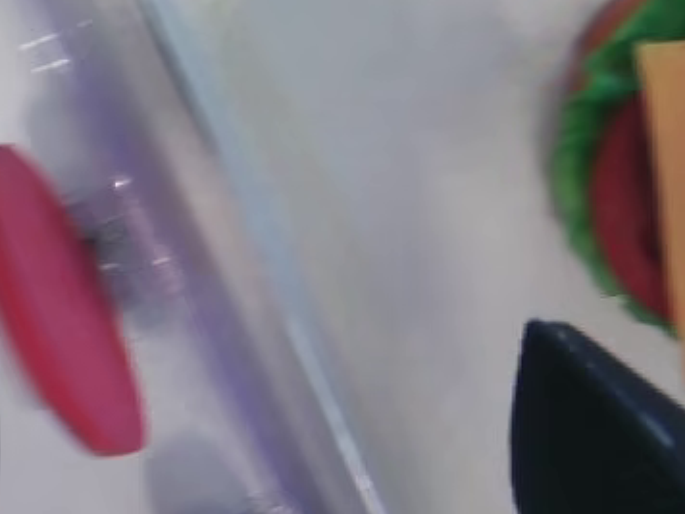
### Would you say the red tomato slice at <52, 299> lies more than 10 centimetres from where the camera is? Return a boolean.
true

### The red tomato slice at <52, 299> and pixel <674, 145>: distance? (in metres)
0.147

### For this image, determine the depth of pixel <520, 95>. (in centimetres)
27.5

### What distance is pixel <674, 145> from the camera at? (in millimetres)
227

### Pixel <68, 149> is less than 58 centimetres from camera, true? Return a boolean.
true

